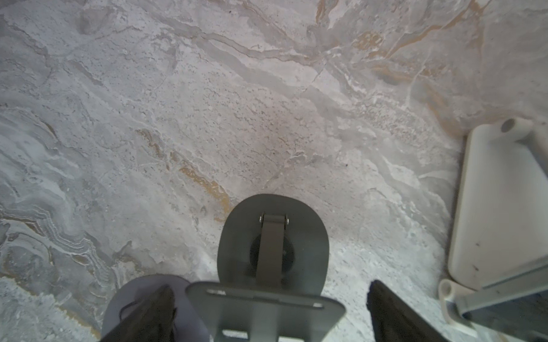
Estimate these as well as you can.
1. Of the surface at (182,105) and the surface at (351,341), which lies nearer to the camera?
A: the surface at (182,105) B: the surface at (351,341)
B: the surface at (351,341)
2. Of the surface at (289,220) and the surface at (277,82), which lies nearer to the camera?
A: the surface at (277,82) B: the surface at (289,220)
B: the surface at (289,220)
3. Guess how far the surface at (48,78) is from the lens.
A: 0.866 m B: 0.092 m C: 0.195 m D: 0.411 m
C: 0.195 m
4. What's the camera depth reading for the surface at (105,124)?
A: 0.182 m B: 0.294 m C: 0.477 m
A: 0.182 m
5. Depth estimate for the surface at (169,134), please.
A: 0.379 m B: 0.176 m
B: 0.176 m
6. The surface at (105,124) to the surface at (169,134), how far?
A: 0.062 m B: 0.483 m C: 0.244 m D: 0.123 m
A: 0.062 m
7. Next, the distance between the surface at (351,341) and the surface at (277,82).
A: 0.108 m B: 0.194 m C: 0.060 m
B: 0.194 m
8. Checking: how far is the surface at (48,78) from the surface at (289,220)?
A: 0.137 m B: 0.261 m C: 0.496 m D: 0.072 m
B: 0.261 m
